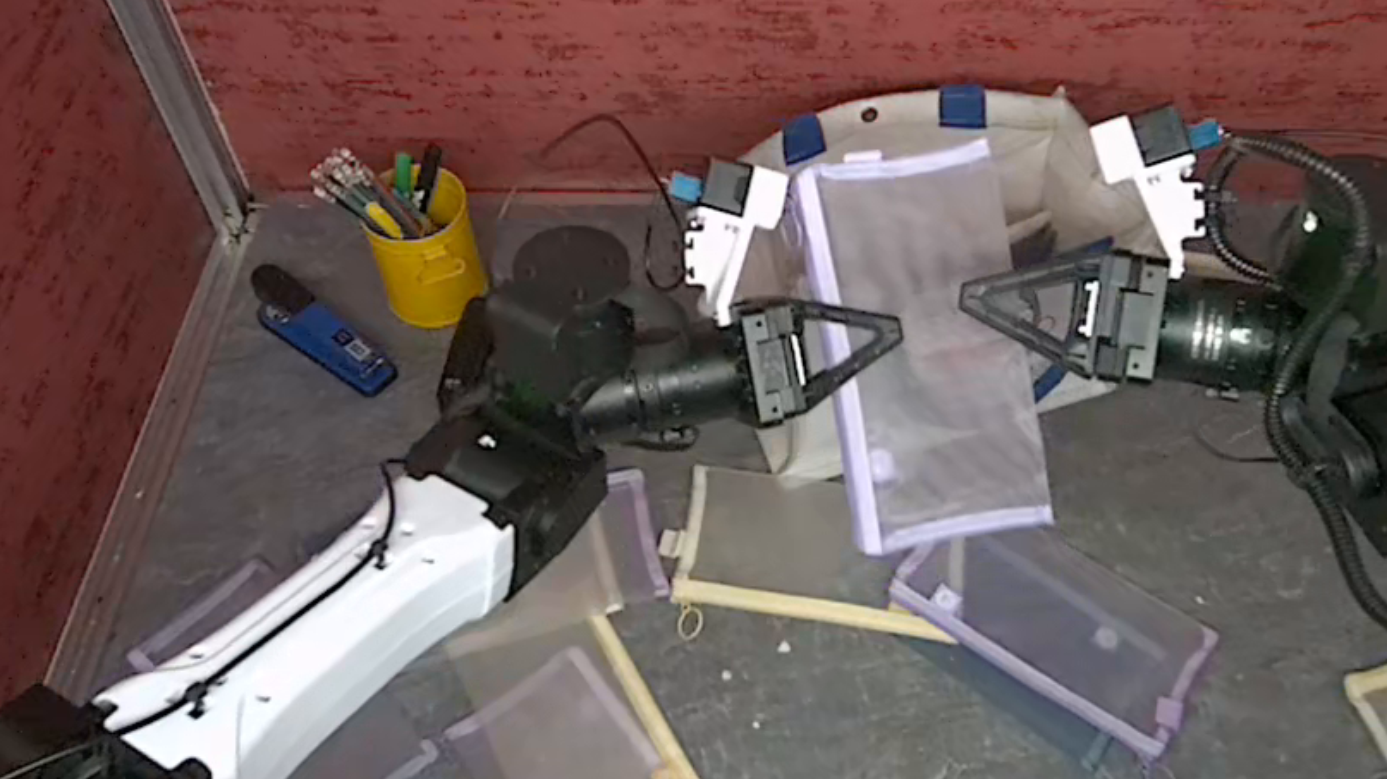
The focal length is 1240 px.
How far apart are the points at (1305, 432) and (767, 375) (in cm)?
26.0
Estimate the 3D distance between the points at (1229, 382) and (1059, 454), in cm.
40.7
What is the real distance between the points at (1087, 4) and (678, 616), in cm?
62.2
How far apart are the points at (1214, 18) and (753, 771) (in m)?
0.742
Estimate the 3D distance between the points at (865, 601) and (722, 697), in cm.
12.9
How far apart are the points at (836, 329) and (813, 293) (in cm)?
2.4
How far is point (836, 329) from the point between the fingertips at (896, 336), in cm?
3.6
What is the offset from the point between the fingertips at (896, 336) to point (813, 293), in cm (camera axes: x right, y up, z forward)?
-4.7, 2.4, -1.0
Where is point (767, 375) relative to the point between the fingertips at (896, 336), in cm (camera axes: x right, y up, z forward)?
-7.3, -1.9, -6.9
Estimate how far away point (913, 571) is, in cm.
95.7
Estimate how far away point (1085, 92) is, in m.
1.159
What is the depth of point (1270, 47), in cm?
111.8
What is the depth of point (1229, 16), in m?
1.095
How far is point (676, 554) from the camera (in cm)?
97.3
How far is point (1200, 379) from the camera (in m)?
0.628
